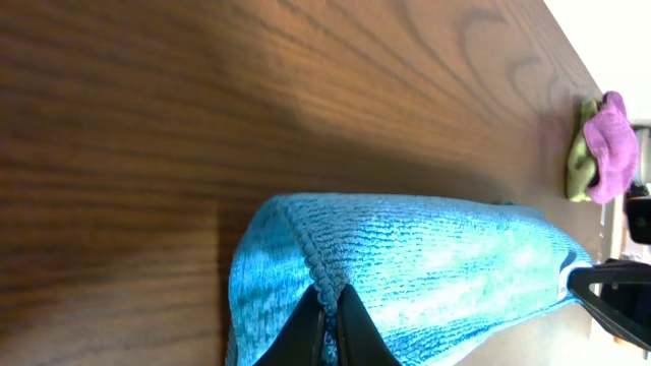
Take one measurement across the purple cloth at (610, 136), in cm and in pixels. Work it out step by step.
True span ≈ 17.6 cm
Opposite edges: (608, 92), (613, 197)
Apparent span = sqrt((613 - 608)^2 + (197 - 92)^2) = 105 px
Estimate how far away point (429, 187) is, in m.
0.219
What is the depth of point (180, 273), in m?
0.110
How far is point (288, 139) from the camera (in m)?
0.137
